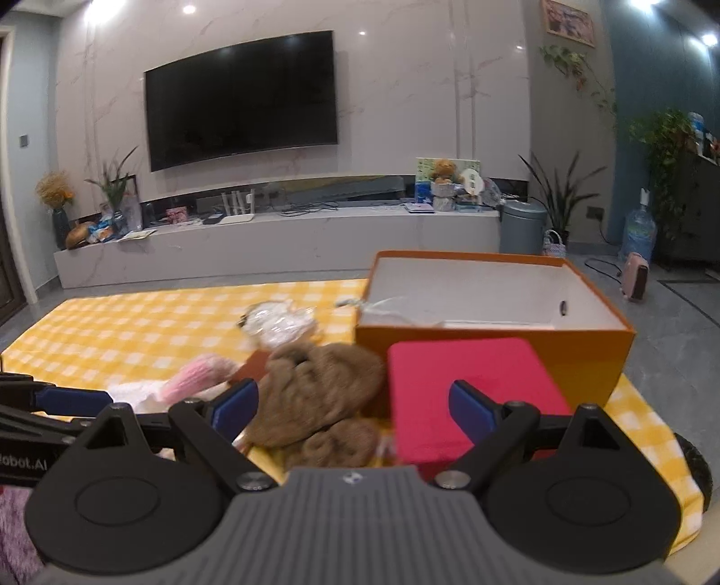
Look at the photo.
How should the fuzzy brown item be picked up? Close the gripper gently around its soft body and lift it slowly.
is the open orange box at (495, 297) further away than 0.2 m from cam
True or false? true
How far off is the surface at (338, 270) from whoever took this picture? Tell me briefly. 1.86 m.
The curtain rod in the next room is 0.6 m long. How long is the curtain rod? 0.6 m
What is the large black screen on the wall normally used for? It is normally used for watching shows and films.
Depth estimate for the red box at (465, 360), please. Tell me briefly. Roughly 0.24 m from the viewpoint.
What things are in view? There is an open orange box, a red box-like item, a fuzzy brown item, a checkered tablecloth, a wall-mounted TV, and some plants.
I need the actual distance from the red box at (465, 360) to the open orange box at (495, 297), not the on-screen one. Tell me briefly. roughly 0.27 m
